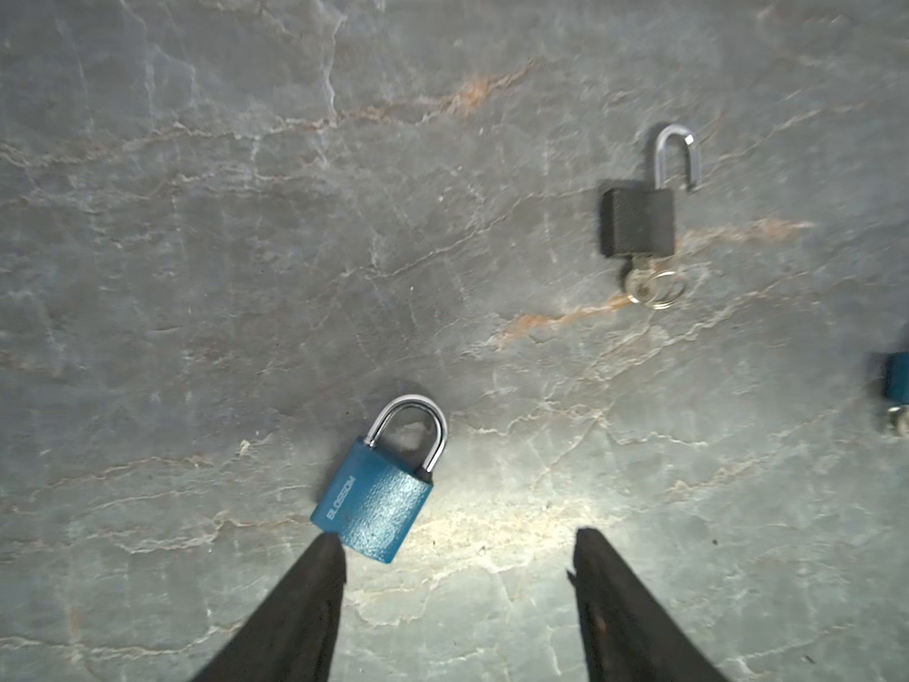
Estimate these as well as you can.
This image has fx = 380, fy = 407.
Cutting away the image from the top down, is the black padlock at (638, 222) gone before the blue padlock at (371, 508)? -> yes
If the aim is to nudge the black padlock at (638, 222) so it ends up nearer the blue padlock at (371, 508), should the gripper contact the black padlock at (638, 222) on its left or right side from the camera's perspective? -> right
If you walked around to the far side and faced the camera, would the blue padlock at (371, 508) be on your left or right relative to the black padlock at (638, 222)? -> right
